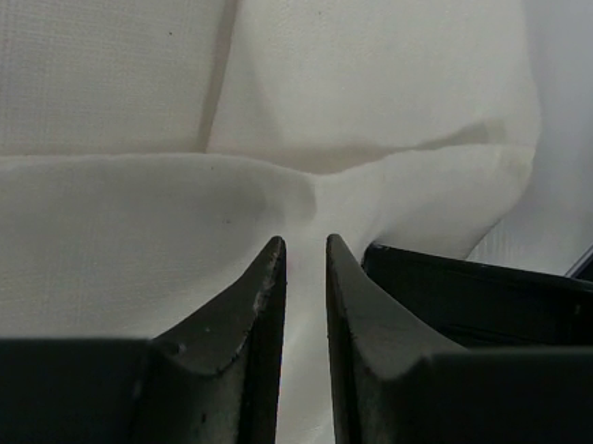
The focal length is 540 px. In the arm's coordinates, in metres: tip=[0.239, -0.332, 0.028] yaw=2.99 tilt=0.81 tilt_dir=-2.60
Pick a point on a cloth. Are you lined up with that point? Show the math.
Cloth: at (94, 11)
Where the gripper would land if it went straight down: (259, 212)
Error right in the image ≈ -0.041 m
Error up in the image ≈ 0.063 m
Image right, in the arm's axes = (cos(yaw), sin(yaw)) = (cos(2.99), sin(2.99)) = (-0.989, 0.151)
Image up, in the arm's axes = (-sin(yaw), cos(yaw)) = (-0.151, -0.989)
Move = error right · image right + error up · image up = -0.041 · (-0.989, 0.151) + 0.063 · (-0.151, -0.989) = (0.031, -0.068) m
Target = tip + move = (0.239, -0.332) + (0.031, -0.068) = (0.270, -0.400) m
Length of the move = √(0.031² + (-0.068)²) = 0.075 m
Lined up (within 0.02 m)? 0.075 ≥ 0.02, so no
